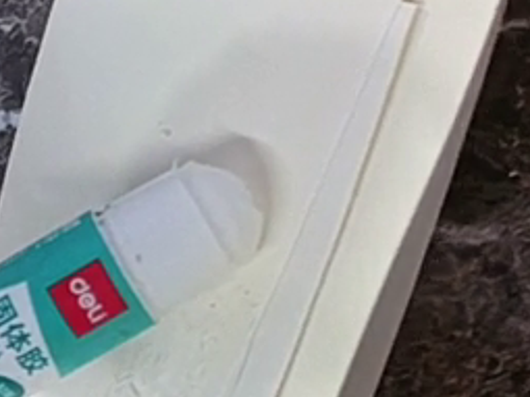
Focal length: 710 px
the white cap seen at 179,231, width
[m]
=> 0.026 m.
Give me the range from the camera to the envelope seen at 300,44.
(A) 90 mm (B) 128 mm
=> (B) 128 mm
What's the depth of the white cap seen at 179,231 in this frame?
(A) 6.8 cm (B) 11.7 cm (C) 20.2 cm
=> (B) 11.7 cm
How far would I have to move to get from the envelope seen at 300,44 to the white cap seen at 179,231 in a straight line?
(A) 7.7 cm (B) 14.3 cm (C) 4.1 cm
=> (C) 4.1 cm
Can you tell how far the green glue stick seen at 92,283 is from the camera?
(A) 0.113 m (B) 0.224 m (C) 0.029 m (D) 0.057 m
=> (A) 0.113 m
